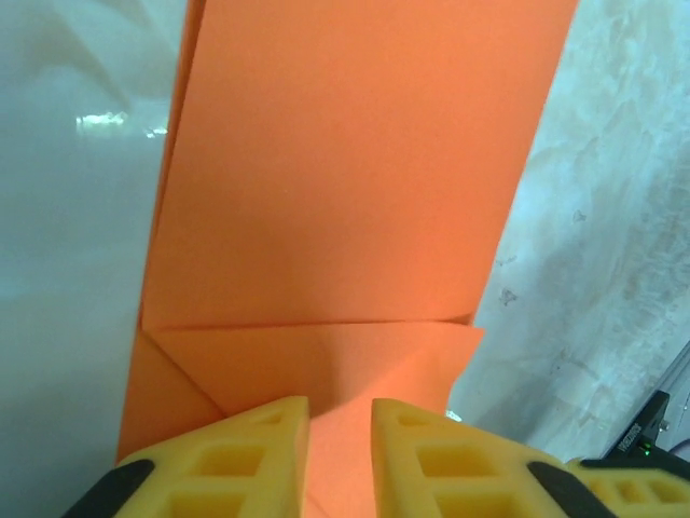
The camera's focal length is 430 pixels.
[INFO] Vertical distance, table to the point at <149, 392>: 0 millimeters
